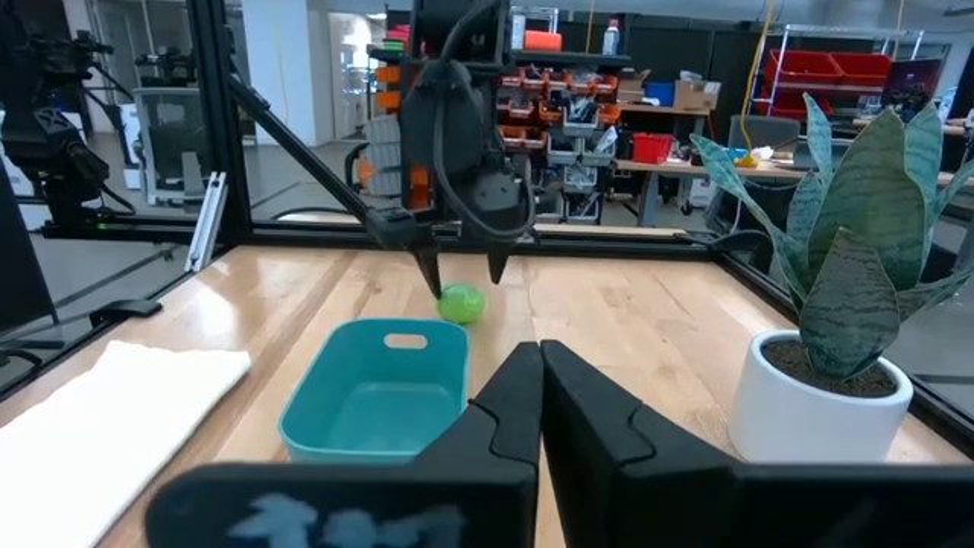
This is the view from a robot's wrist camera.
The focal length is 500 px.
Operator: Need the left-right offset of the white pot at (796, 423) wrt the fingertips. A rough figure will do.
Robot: right 18 centimetres
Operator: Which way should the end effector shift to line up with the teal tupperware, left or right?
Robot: left
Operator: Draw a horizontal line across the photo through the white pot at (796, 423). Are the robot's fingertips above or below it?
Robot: above
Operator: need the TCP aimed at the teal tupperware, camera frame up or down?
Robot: down
